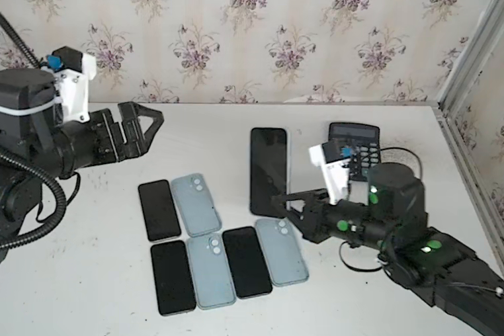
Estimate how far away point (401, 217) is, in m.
0.603
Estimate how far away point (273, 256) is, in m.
0.953
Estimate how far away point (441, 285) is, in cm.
55.7
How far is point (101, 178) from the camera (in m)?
1.091
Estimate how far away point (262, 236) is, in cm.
99.2
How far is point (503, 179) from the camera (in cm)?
108.5
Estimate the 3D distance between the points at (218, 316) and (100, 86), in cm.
65.2
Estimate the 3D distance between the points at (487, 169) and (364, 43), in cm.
41.7
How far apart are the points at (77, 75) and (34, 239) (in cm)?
22.7
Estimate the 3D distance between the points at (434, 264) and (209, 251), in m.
0.476
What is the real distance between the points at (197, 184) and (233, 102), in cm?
29.6
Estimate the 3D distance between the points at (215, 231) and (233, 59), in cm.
44.5
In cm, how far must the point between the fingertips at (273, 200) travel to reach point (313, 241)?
11.2
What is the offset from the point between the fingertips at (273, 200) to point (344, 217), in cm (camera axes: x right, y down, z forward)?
8.7, 1.5, -9.4
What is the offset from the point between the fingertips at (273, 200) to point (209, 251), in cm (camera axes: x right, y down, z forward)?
-10.2, 12.0, 18.8
